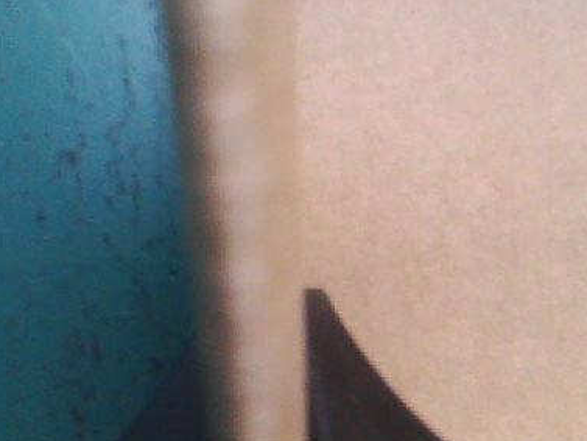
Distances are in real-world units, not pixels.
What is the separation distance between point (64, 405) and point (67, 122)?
82 mm

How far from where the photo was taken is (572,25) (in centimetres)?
22.5

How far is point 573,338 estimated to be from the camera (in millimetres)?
233

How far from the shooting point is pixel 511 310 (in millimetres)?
230

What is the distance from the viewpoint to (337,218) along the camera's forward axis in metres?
0.224

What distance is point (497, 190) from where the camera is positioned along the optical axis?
22.7 centimetres

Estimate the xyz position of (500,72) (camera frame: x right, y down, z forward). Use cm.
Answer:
(6.0, -4.3, 22.5)

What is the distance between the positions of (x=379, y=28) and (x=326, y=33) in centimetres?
1.6

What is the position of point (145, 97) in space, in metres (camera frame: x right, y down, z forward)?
(-0.043, -0.036, 0.222)

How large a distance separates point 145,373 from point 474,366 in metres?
0.095

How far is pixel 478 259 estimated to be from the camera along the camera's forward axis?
0.228 meters

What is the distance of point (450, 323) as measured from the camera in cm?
22.9

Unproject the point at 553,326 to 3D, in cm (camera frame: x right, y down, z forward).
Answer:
(7.5, 3.0, 23.2)

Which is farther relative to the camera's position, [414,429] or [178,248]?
[178,248]

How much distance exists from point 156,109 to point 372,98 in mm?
63

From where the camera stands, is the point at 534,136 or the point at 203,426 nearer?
the point at 203,426

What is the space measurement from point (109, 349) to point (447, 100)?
0.402ft

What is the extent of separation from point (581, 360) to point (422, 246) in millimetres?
57

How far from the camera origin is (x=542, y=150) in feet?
0.747

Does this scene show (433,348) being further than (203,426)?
Yes

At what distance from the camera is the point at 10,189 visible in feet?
0.727
